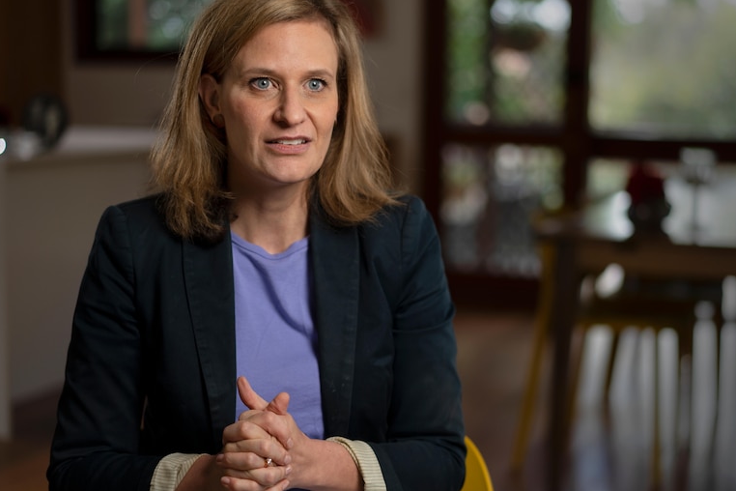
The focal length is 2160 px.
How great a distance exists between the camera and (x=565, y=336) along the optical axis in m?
6.13

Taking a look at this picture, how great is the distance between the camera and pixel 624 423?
7.75m

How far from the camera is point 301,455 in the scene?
2.53 meters

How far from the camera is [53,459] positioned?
275 cm

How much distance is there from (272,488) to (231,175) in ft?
2.15

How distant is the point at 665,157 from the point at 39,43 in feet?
13.7

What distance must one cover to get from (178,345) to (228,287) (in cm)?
12

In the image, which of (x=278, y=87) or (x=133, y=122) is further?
(x=133, y=122)

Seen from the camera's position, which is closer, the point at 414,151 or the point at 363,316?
the point at 363,316

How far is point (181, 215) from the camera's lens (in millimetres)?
2855

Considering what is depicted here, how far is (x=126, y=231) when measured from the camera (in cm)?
283

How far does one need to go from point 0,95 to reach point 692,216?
688 cm

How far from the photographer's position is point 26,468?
21.8 ft

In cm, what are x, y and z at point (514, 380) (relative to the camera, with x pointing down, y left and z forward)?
(55, -60, 885)

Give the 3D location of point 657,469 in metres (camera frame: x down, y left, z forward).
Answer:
(0.67, -0.86, 6.46)

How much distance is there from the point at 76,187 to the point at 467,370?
2.05 metres

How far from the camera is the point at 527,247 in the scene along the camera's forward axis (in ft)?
38.7

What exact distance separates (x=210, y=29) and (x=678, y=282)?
4700 millimetres

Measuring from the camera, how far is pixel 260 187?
2939mm

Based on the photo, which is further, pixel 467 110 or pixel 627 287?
pixel 467 110

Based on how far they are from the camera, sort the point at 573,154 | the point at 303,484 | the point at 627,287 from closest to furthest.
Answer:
the point at 303,484
the point at 627,287
the point at 573,154

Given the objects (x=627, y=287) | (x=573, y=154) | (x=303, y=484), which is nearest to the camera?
(x=303, y=484)

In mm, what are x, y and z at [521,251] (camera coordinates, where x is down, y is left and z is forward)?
(34, -836, 11822)
